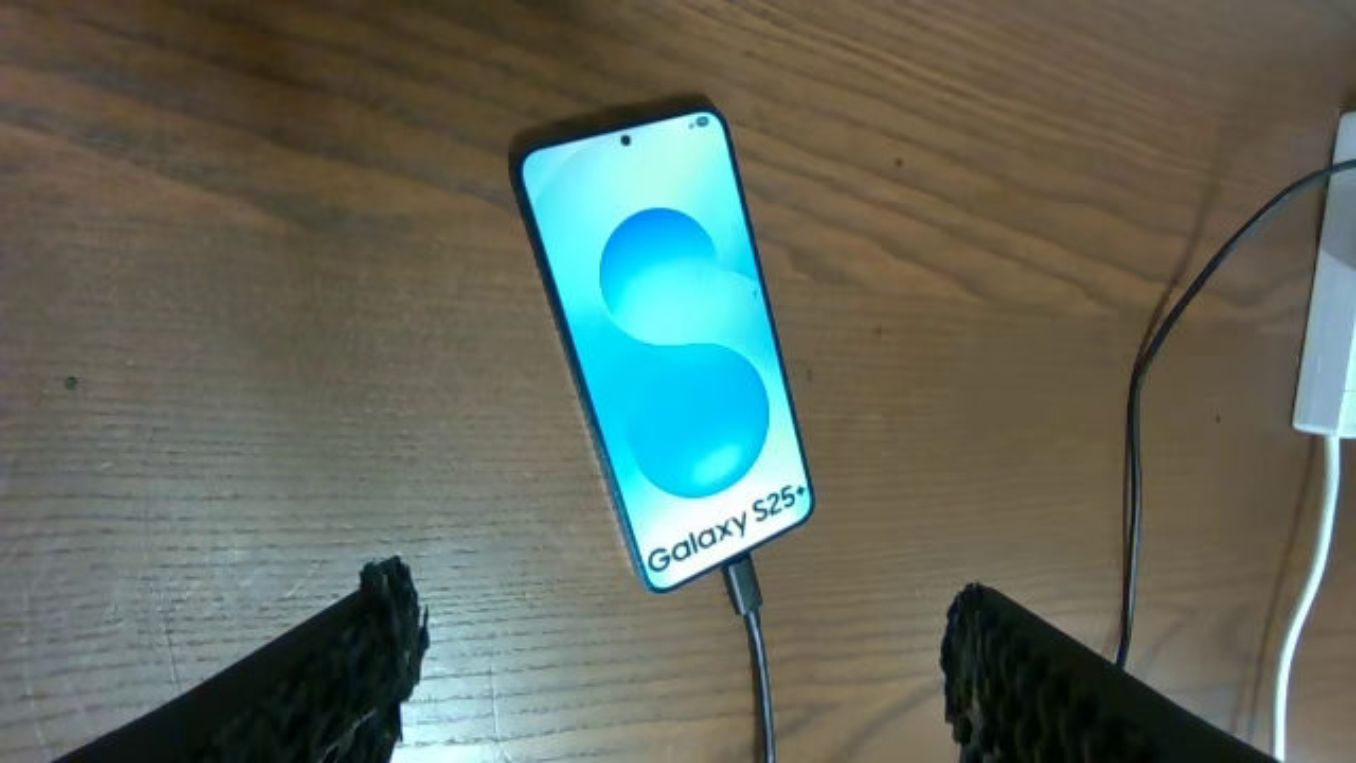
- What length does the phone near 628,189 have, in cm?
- 15.5 centimetres
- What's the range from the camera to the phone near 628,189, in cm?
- 22.0 centimetres
